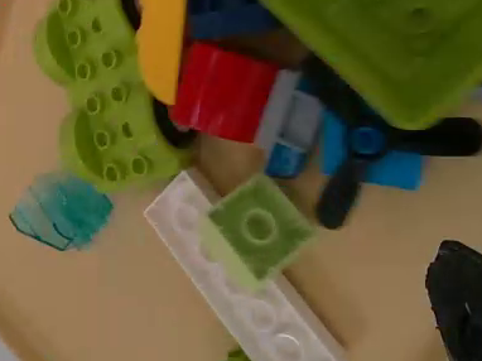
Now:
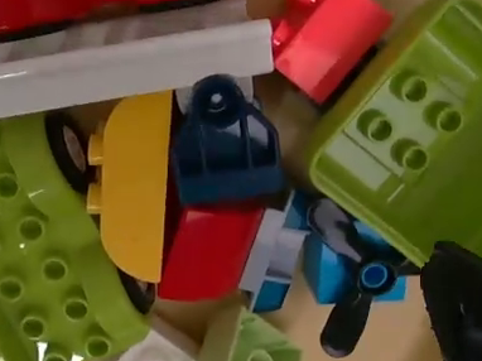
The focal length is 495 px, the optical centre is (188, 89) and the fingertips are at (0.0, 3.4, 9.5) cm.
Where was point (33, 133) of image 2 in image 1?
out of view
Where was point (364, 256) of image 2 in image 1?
[354, 118]
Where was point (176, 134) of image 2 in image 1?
out of view
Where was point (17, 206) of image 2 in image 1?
[102, 41]
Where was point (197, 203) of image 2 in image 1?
[203, 39]
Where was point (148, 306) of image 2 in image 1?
[180, 142]
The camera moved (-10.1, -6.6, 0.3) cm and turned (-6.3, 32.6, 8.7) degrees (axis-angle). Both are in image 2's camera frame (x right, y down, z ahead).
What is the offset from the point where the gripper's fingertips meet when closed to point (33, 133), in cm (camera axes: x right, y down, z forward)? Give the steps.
Match in image 1: out of view, so can't triangulate
Depth ~ 15.3 cm
Right of the camera = (x - centre x) * depth / focal length = (33 - 188) * 15.3 / 495 = -4.8 cm
Down from the camera = (y - centre y) * depth / focal length = (133 - 89) * 15.3 / 495 = 1.4 cm
Offset = (right, down, depth) - fingertips = (-4.8, 1.4, 15.3) - (0.0, 3.4, 9.5) = (-4.8, -2.0, 5.8) cm
Would closing now pinch that exact spot? no
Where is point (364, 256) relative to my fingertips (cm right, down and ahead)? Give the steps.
Match in image 1: (354, 118)
Lens distortion: small
With the camera's turn undone = (354, 118) rotated by (6.3, -32.6, -8.7) degrees = (63, 59)
Disparity in x = 63 - 364 = -301 px
Pixels from centre = 63 - 188 = -125 px
Depth = (focal length * move right - pixels from centre * move ahead) / disparity = (495 * (-10.1) - (-125) * 0.3) / (-301) = (-4999.5 - (-37.5)) / (-301) = -4962 / (-301) = 16.5 cm
Right of the camera = (x - centre x) * depth / focal length = (364 - 188) * 16.5 / 495 = 5.9 cm
Down from the camera = (y - centre y) * depth / focal length = (256 - 89) * 16.5 / 495 = 5.6 cm
Offset = (right, down, depth) - fingertips = (5.9, 5.6, 16.5) - (0.0, 3.4, 9.5) = (5.9, 2.2, 7.0) cm
Would closing now pinch that exact spot? no
